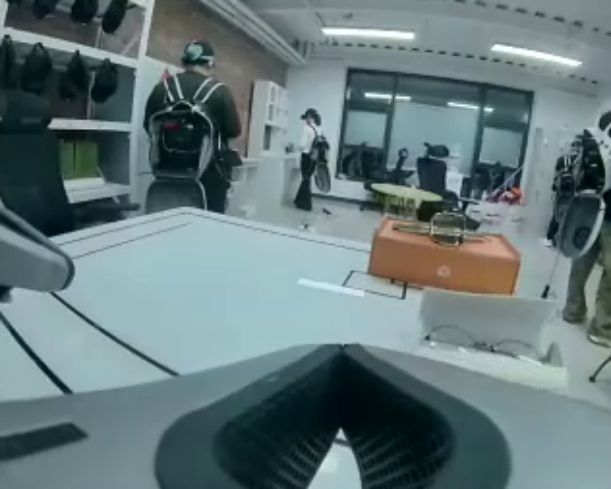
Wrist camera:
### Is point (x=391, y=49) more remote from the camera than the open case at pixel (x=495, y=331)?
yes

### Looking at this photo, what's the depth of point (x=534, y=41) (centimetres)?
257.7cm

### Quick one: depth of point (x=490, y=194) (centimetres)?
437.0cm

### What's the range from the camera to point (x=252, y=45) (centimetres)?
377.5cm

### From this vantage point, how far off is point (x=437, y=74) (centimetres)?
398.6cm

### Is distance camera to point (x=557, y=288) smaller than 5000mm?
yes

